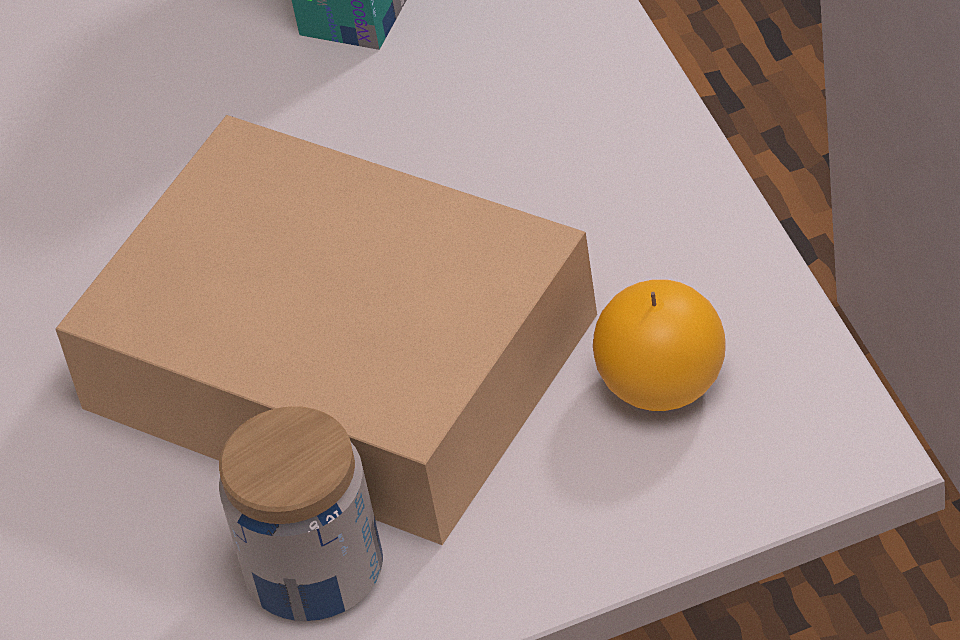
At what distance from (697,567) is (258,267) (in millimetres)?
325

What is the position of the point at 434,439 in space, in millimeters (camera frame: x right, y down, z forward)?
(-26, 68, 1817)

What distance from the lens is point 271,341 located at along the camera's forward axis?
6.174ft

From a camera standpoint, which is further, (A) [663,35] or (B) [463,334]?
(A) [663,35]

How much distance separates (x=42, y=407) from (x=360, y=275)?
0.738 feet

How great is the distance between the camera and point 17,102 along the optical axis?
2157 millimetres

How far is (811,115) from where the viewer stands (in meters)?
3.340

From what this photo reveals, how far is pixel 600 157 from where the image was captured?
2057 millimetres

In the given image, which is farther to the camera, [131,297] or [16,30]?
[16,30]

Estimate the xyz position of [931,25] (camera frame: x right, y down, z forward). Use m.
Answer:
(0.368, -0.240, 2.591)

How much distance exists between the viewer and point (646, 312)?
1868mm

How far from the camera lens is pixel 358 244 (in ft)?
6.316

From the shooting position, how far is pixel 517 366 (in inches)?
74.06

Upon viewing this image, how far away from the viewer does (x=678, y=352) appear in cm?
186.0

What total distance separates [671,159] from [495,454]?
0.266m

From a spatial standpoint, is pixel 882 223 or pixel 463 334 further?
pixel 882 223

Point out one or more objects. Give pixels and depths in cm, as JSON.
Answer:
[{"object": "box", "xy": [334, 315], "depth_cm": 188.9}]

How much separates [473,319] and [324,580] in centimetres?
18.3
